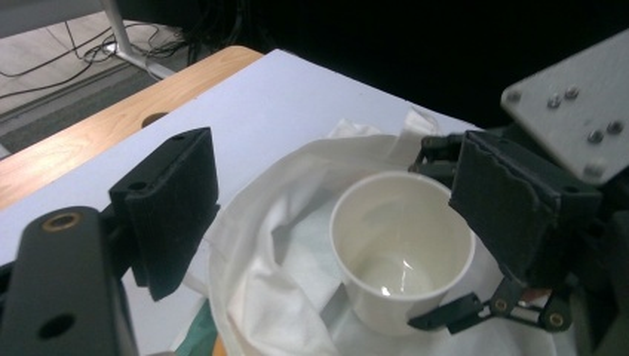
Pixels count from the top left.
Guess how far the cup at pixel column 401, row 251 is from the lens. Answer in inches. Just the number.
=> 10.4
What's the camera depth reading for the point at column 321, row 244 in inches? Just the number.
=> 10.3
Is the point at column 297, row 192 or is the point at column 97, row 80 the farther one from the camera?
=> point at column 97, row 80
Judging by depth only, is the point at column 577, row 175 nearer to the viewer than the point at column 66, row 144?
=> Yes
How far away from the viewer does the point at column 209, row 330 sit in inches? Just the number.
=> 8.9
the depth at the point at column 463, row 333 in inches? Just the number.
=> 10.5
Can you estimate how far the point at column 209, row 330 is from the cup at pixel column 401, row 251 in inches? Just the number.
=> 6.2
